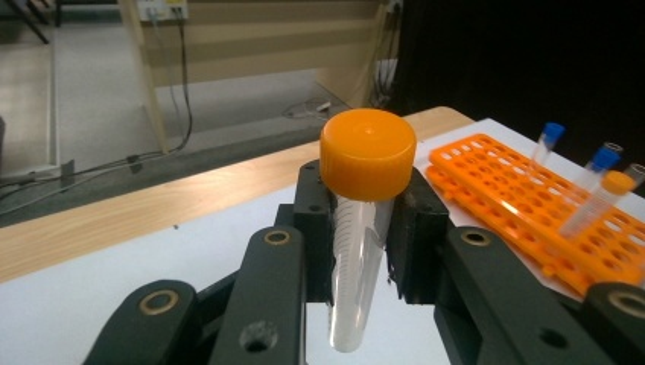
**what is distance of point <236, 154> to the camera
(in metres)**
About 1.59 metres.

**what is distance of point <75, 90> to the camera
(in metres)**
About 1.96 metres.

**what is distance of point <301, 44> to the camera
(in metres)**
About 1.61 metres.

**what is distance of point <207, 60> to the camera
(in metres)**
About 1.42 metres.

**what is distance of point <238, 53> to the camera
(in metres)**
About 1.47 metres.

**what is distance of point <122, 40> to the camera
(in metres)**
About 2.70 metres.

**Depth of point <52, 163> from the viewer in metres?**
The depth is 1.43 metres.

